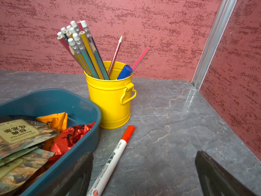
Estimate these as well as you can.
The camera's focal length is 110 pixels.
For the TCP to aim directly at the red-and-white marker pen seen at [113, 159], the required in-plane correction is 50 mm left and 83 mm down.
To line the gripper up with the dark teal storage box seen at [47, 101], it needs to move 204 mm left.
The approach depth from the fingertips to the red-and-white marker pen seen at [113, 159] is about 57 mm.
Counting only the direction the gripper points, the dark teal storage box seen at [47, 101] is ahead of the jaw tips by 139 mm.
